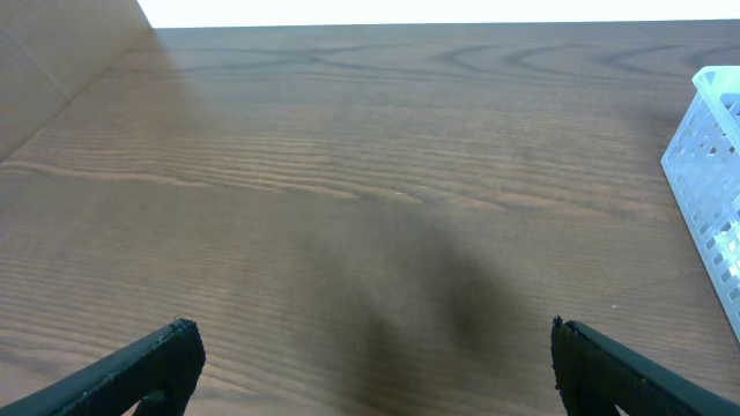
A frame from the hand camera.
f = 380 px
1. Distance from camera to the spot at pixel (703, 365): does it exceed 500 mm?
No.
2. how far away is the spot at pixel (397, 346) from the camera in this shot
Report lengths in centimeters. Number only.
26.9
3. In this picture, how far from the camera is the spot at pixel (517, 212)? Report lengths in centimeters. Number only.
33.0
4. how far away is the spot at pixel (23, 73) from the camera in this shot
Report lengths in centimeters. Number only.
46.6
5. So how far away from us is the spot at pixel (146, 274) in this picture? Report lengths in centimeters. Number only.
32.9
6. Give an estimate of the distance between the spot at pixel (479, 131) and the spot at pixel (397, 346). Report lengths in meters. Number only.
0.244
